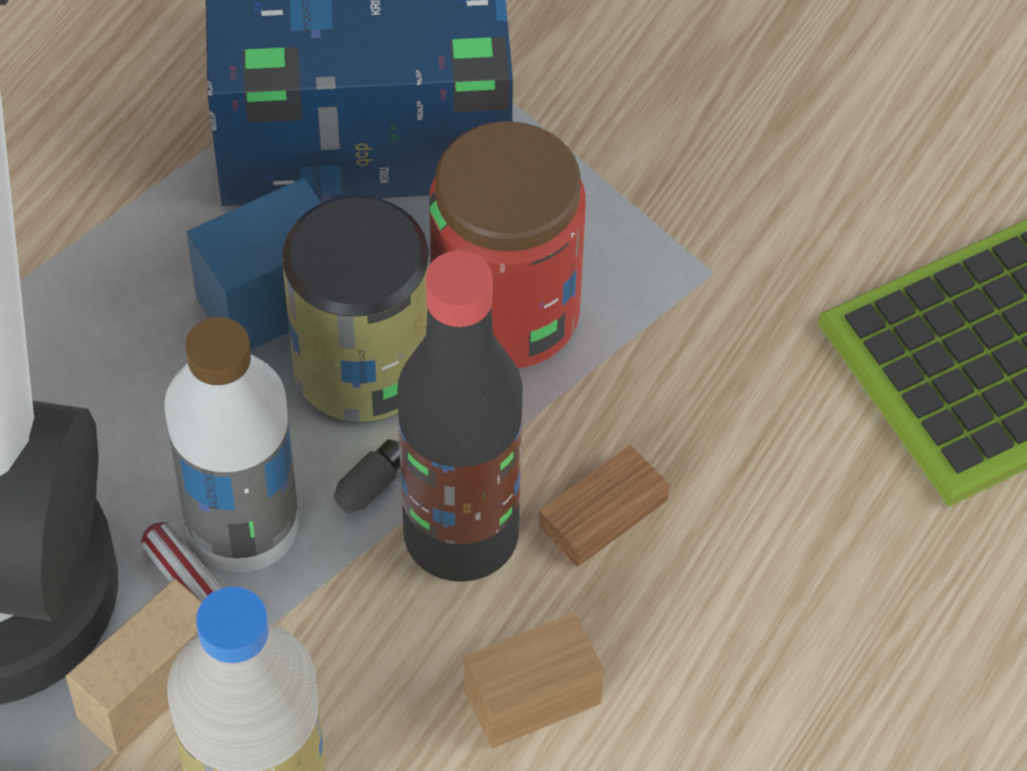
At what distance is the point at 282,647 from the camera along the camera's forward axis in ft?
4.070

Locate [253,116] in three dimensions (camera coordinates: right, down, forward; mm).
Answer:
(-139, -144, 1514)

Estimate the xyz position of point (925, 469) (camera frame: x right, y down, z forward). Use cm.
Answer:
(21.6, 4.4, 148.9)

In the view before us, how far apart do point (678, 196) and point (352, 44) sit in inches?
8.18

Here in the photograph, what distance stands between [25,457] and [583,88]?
454 mm

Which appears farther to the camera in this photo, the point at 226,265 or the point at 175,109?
the point at 175,109

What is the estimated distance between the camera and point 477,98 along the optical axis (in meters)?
1.515

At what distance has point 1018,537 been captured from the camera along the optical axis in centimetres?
147.4

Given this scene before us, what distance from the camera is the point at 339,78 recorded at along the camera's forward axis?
1501 millimetres

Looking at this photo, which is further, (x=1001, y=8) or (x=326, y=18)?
(x=1001, y=8)

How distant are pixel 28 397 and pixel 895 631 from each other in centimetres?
45.3

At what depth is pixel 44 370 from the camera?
4.992 ft

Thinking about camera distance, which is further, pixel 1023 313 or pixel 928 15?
pixel 928 15

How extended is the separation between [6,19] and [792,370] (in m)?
0.505

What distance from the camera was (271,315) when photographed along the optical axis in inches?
59.62

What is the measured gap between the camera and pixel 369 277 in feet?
4.668

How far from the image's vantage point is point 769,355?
60.34 inches
